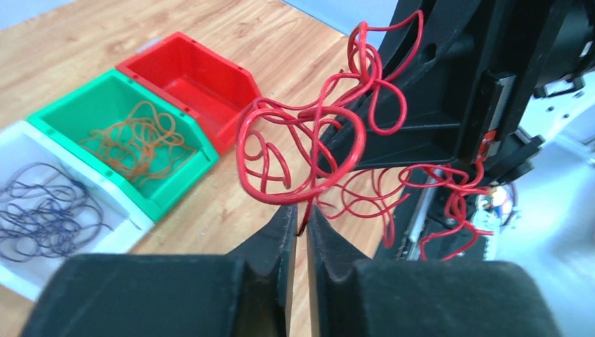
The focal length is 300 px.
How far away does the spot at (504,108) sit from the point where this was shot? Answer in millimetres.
149 millimetres.
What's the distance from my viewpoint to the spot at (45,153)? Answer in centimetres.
It's about 36.3 centimetres away.
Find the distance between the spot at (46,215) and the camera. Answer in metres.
The camera is 0.359 metres from the spot at (46,215).
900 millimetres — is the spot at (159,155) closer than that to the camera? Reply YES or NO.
YES
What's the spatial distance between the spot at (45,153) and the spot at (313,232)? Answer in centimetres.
Approximately 41.2 centimetres.
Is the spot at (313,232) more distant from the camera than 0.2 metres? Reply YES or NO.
NO
